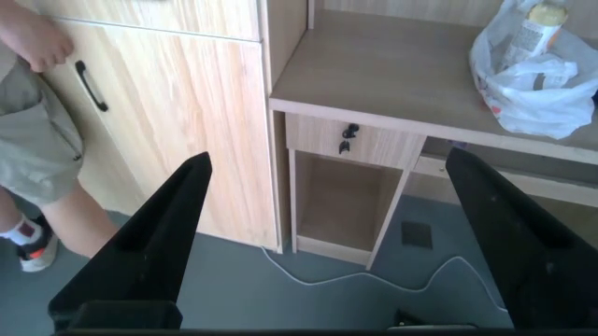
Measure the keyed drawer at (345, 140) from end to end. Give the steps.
Real size ≈ 27.2 cm
Edges: (287, 131), (419, 153)
Size in pixels = √((419 − 287)² + (153 − 131)²) = 134 px
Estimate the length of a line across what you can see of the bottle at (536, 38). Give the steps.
Real size ≈ 6.3 cm
Edges: (520, 28), (550, 46)
Size in pixels = √((550 − 520)² + (46 − 28)²) = 35 px
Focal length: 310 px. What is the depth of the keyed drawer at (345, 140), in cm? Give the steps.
Distance from the camera = focal length × real size / size in pixels = 310 × 27.2 / 134 = 62.9 cm
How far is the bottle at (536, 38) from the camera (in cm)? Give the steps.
Distance from the camera = focal length × real size / size in pixels = 310 × 6.3 / 35 = 55.8 cm
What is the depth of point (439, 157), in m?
0.624
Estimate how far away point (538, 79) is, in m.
0.490
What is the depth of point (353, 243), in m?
0.981
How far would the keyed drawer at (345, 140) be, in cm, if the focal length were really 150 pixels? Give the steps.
Distance from the camera = focal length × real size / size in pixels = 150 × 27.2 / 134 = 30.4 cm
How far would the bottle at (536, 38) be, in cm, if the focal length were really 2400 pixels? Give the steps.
Distance from the camera = focal length × real size / size in pixels = 2400 × 6.3 / 35 = 432.0 cm
